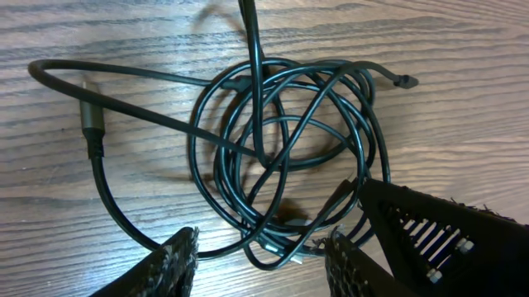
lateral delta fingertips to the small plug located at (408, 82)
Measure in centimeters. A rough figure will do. It's 13 cm right.
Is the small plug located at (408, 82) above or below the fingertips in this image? The small plug located at (408, 82) appears above the fingertips in the image.
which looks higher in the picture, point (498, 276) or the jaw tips The jaw tips are higher in the picture.
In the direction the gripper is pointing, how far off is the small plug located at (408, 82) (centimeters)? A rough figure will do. About 17 cm along the axis.
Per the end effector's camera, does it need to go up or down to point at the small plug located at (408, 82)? Up from the camera's view.
